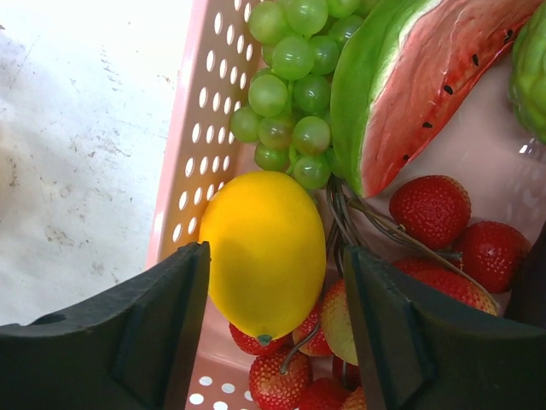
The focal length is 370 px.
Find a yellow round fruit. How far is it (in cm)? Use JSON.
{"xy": [262, 226], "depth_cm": 16.3}
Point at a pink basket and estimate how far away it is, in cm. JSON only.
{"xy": [513, 172], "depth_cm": 20.4}
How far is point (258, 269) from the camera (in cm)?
16.0
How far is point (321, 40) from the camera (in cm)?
17.0
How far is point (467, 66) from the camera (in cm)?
16.4
